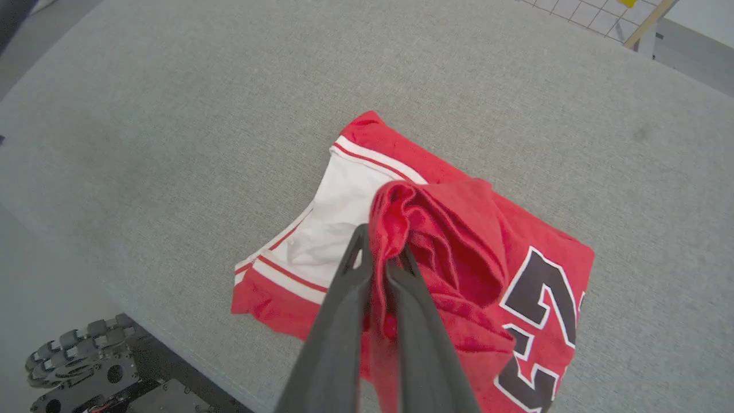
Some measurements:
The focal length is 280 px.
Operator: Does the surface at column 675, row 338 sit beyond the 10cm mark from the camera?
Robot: Yes.
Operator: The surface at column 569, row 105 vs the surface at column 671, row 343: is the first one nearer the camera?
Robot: No.
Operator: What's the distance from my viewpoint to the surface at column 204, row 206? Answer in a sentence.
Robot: The depth is 24.2cm.
